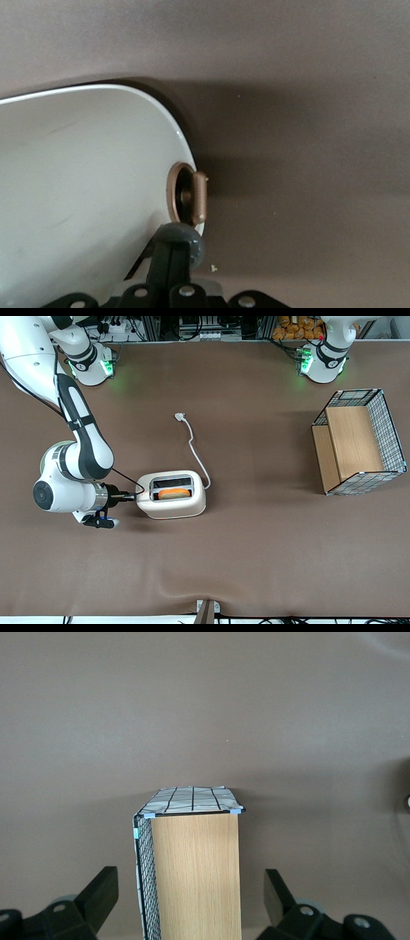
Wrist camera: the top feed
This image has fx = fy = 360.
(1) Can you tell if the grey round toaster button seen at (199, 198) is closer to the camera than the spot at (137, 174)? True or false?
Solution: false
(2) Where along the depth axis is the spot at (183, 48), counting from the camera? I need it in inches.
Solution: 8.5 in
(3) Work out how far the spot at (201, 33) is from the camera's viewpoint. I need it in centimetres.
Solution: 20.9 cm
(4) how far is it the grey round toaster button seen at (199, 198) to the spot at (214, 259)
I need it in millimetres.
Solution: 91 mm
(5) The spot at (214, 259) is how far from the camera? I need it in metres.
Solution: 0.278 m
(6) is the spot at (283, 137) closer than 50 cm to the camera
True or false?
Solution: true
